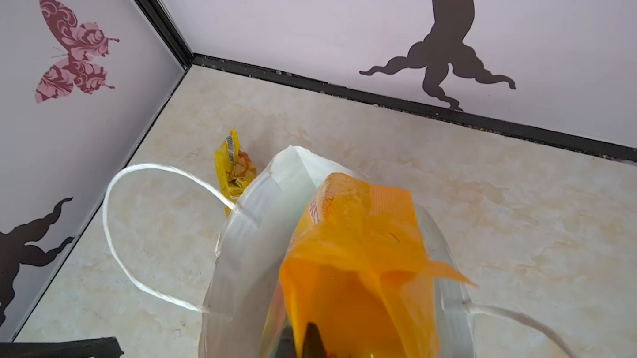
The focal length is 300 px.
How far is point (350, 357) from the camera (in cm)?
9.1
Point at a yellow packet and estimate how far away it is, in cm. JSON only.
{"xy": [233, 165], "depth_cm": 48.9}
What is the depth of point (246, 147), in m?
0.593
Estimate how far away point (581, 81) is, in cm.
42.5
